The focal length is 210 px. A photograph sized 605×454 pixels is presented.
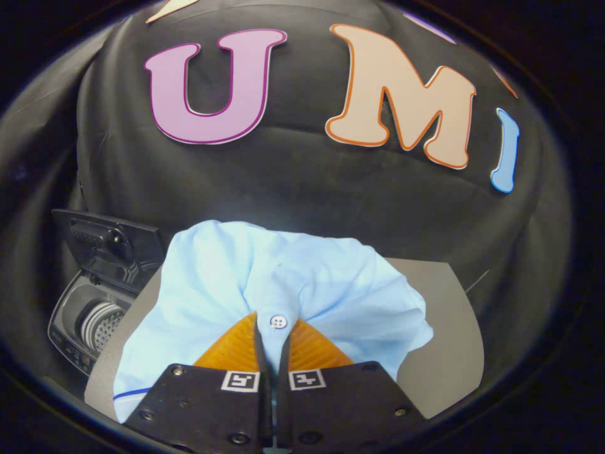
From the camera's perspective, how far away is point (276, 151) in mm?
348

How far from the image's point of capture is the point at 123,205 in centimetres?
43.4

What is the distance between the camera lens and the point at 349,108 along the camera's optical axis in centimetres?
27.0

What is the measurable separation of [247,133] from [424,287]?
1.263 ft

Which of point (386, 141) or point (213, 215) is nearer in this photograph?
point (386, 141)

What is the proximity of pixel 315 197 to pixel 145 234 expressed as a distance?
1.007ft

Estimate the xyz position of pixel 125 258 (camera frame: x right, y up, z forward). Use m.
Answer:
(-0.312, -0.063, 0.265)

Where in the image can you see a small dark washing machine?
(87, 316)

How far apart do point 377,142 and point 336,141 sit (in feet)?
0.227

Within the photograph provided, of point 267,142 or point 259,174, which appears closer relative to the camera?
point 267,142

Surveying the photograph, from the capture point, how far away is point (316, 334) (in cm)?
10.9

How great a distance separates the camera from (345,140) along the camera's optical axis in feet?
1.023

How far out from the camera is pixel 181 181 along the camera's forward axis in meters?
0.407

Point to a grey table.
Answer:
[447,327]

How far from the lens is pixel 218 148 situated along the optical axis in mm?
356

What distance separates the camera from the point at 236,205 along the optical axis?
43.3cm

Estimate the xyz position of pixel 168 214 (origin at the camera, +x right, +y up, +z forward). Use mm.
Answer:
(-347, 41, 459)

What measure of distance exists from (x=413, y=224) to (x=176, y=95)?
591mm

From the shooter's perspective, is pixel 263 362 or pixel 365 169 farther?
pixel 365 169

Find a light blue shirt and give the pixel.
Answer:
[220,278]
